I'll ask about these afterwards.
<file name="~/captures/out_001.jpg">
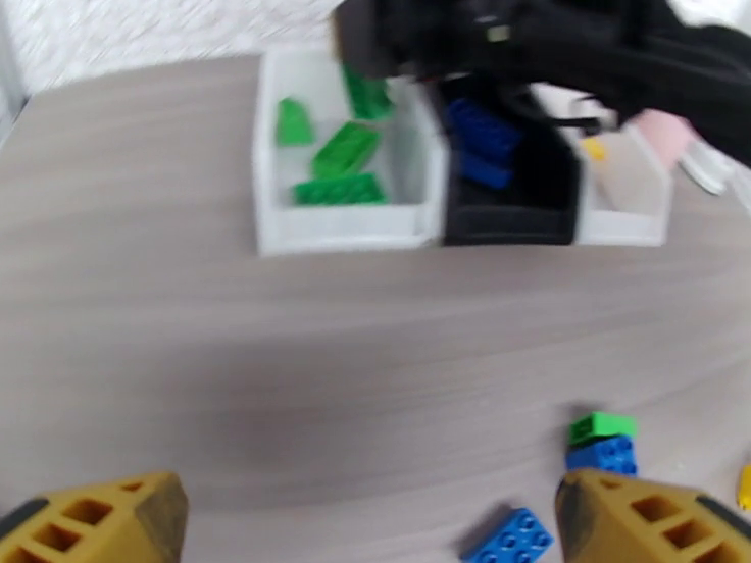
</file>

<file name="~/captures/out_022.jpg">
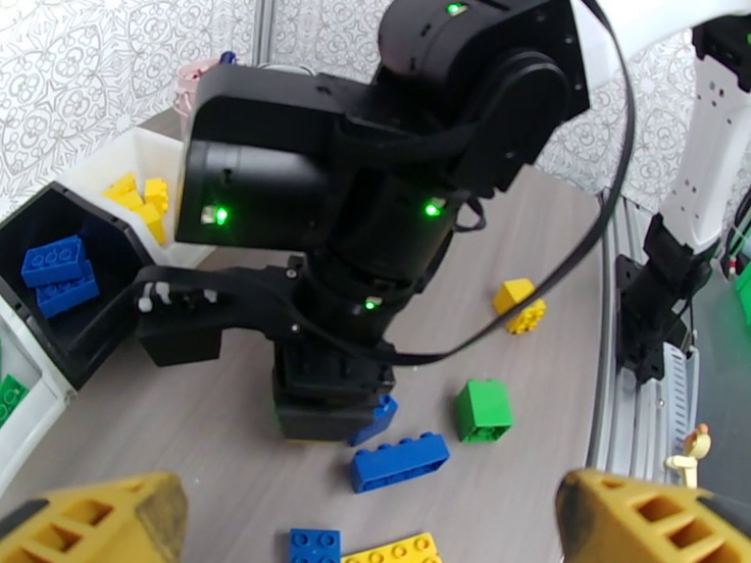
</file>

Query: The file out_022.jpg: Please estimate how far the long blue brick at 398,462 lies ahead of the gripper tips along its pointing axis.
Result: The long blue brick at 398,462: 12.5cm.
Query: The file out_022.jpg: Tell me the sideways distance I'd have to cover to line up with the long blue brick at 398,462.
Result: It's 2.1cm right.
